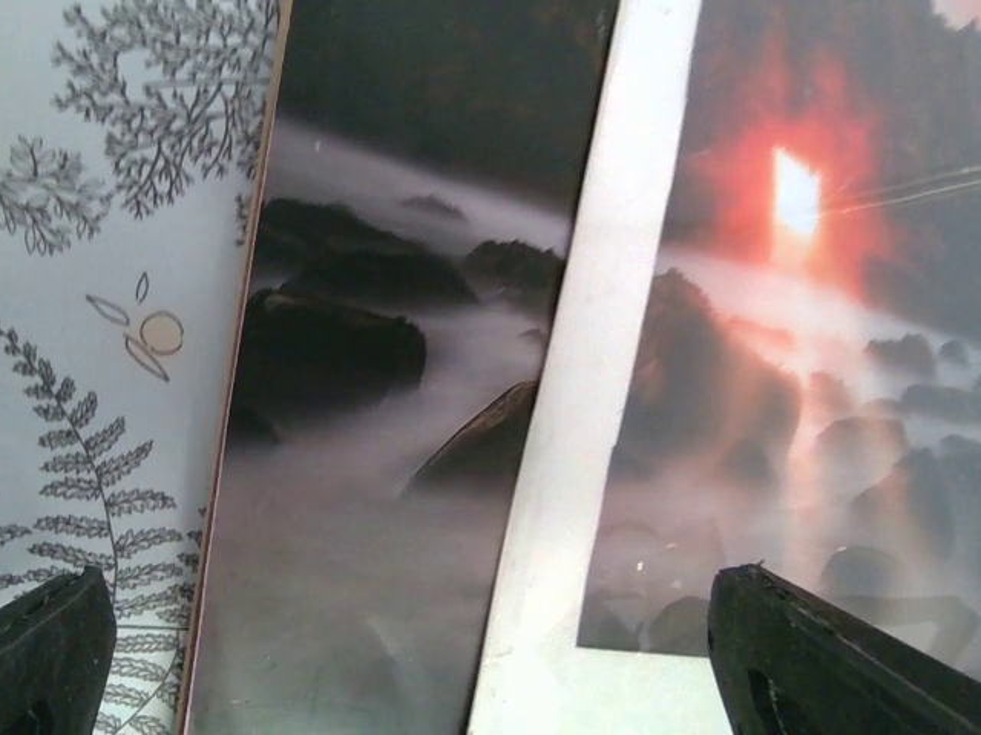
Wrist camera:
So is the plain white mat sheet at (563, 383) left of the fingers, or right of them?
right
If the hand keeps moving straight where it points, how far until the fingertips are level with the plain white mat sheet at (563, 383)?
~6.2 centimeters
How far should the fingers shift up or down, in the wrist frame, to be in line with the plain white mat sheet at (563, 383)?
up 0.5 centimeters
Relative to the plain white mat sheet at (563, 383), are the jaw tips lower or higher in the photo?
lower
